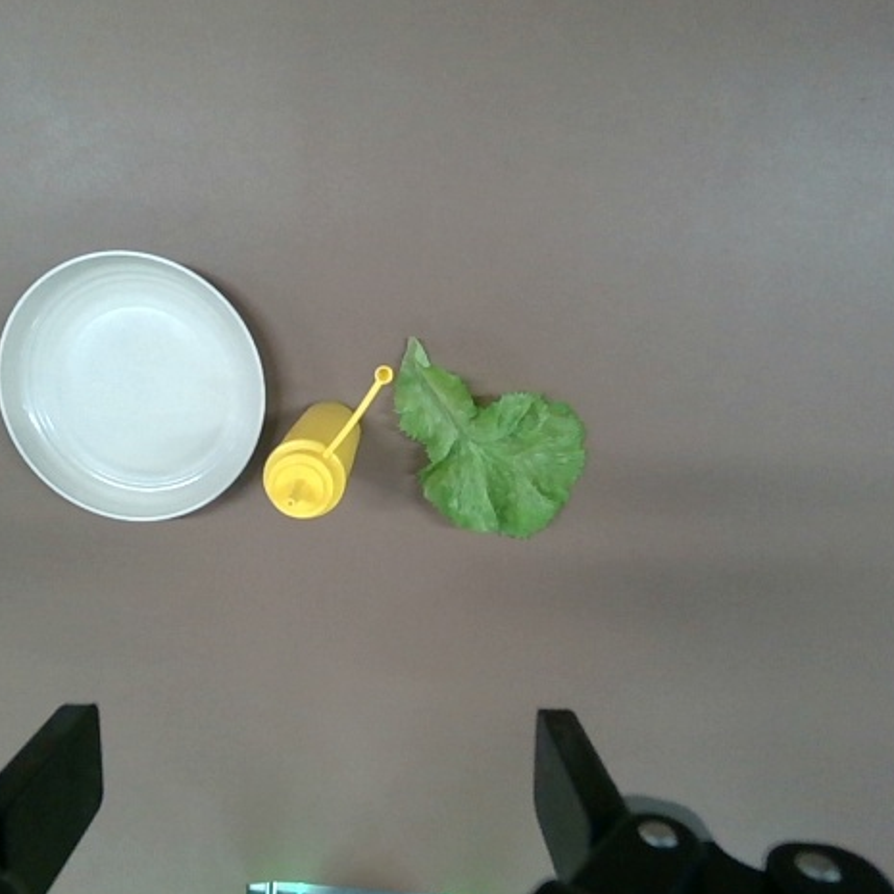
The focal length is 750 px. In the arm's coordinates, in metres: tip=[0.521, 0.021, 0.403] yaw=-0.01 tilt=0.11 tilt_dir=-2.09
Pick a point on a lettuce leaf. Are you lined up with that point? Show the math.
Lettuce leaf: at (508, 458)
Where the gripper would land: (383, 421)
Offset right in the picture: about 0.092 m
Offset up in the picture: about -0.024 m
Picture right, in the arm's axes = (cos(yaw), sin(yaw)) = (cos(-0.01), sin(-0.01)) = (1.000, -0.010)
Picture up, in the arm's axes = (-sin(yaw), cos(yaw)) = (0.010, 1.000)
Move = offset right * picture right + offset up * picture up = 0.092 * (1.000, -0.010) + (-0.024) * (0.010, 1.000) = (0.092, -0.025) m
Target = tip + move = (0.521, 0.021) + (0.092, -0.025) = (0.613, -0.004) m
Distance to move = sqrt(0.092^2 + (-0.025)^2) = 0.095 m
Lined up (within 0.02 m)? 0.095 >= 0.02, so no
